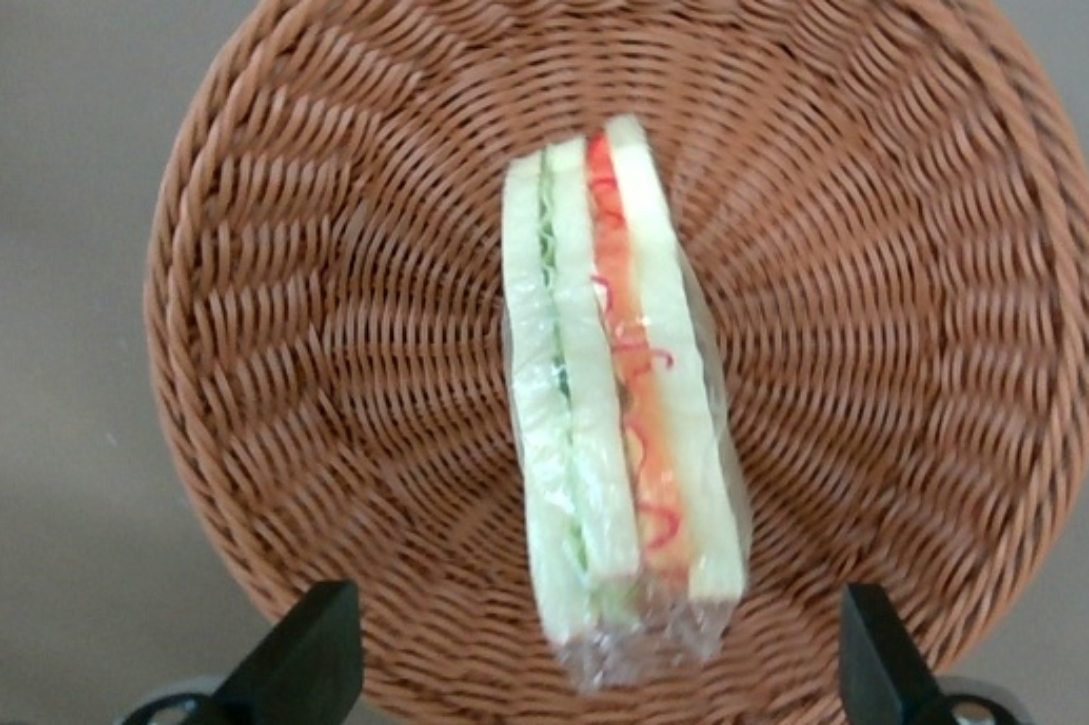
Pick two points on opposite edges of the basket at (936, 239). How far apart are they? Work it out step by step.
True size ≈ 28.7 cm
Edges: (259, 7), (1003, 608)
Size in pixels = √((1003 - 259)² + (608 - 7)²) = 956 px
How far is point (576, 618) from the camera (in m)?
0.183
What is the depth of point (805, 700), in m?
0.281
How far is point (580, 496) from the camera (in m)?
0.193
